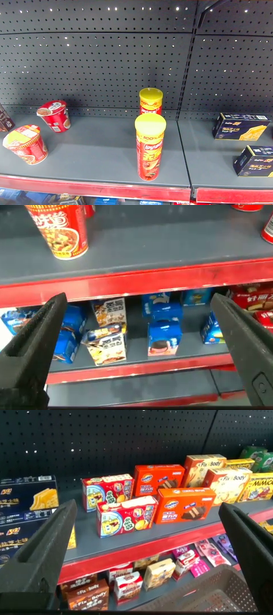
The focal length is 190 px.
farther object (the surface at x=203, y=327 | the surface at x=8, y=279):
surface at x=203, y=327
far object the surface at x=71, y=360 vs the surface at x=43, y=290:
surface at x=71, y=360
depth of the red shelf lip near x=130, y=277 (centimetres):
30.7
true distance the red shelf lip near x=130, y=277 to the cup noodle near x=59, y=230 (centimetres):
12.8
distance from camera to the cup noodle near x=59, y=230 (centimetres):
27.1
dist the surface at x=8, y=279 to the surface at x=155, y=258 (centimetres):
24.7
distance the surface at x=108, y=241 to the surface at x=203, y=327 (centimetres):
49.9
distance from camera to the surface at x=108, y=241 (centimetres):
35.3
